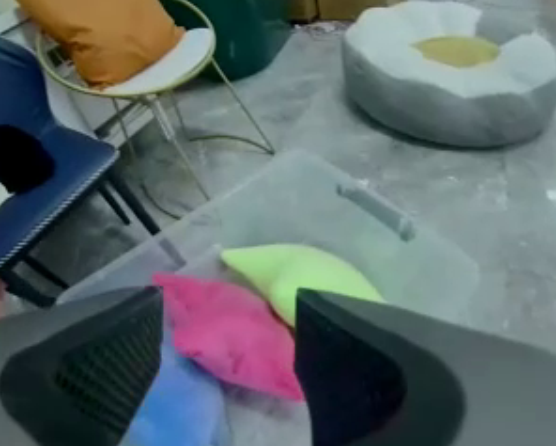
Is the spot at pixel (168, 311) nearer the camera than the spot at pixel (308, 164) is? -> Yes
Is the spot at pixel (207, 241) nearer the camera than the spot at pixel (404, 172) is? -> Yes
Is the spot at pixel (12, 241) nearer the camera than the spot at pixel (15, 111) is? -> Yes
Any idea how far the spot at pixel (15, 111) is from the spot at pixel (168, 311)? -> 678 mm
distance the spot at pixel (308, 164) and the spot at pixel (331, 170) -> 53 mm
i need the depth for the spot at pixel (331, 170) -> 571 mm
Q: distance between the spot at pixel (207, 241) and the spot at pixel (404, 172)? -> 662 mm
